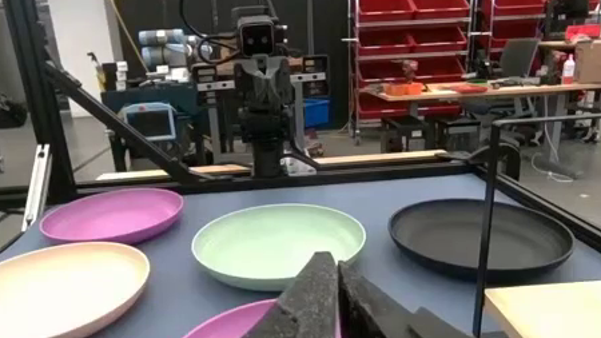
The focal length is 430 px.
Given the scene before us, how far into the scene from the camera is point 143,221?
61.5 centimetres

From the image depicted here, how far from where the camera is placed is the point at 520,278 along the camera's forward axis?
41.1 centimetres

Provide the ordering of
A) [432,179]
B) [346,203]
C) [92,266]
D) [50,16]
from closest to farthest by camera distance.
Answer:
[92,266] < [346,203] < [432,179] < [50,16]

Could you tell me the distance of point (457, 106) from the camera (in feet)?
10.76

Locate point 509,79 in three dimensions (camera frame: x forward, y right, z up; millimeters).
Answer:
(3429, 1617, 688)

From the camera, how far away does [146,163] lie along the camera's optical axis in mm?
2817

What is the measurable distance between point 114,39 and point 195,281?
16.619 feet

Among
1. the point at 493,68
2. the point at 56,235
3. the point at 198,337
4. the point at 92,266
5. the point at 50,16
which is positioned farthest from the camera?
the point at 50,16

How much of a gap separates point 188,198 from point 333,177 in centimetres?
24.9

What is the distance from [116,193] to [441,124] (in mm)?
2612

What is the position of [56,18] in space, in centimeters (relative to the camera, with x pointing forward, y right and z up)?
(487.7, -276.4, 170.6)

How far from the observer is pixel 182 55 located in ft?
8.84

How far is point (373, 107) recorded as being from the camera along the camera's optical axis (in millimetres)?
4460

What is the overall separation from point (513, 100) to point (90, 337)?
390.1 centimetres

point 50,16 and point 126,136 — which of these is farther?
point 50,16

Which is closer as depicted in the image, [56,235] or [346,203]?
[56,235]

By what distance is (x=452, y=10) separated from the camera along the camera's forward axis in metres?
4.36

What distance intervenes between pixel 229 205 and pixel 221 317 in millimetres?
339

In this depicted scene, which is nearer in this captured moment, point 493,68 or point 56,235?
point 56,235

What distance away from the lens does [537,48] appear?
3.83 metres

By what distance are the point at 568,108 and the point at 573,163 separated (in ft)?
1.47

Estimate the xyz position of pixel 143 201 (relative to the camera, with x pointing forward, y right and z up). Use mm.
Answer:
(671, -247, -51)

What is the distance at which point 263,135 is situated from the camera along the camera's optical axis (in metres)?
0.73
